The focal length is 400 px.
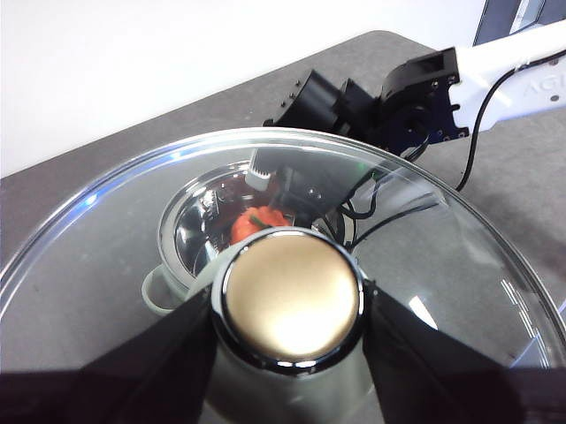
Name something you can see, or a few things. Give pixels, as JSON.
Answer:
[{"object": "glass lid", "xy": [442, 256]}, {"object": "pumpkin", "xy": [250, 223]}, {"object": "pot", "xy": [177, 221]}]

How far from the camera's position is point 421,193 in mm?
206

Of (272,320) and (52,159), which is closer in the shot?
(272,320)

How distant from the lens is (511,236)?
635mm

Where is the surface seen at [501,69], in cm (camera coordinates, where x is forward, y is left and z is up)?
(32.0, -16.9, 11.4)

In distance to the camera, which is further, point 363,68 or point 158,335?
point 363,68

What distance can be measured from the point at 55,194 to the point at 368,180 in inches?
27.08

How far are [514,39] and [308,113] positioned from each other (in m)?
0.174

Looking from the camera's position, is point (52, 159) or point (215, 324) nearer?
point (215, 324)

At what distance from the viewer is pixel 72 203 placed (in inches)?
7.09

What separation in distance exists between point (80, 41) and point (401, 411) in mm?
792

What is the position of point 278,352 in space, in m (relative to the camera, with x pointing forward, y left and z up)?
(0.096, 0.003, -0.034)

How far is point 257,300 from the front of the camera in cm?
10.4

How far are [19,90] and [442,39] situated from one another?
1338mm

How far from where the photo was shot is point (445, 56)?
1.100 feet

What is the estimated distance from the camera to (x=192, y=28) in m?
0.816

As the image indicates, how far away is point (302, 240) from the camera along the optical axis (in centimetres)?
11.6

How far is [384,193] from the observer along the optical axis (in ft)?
0.740
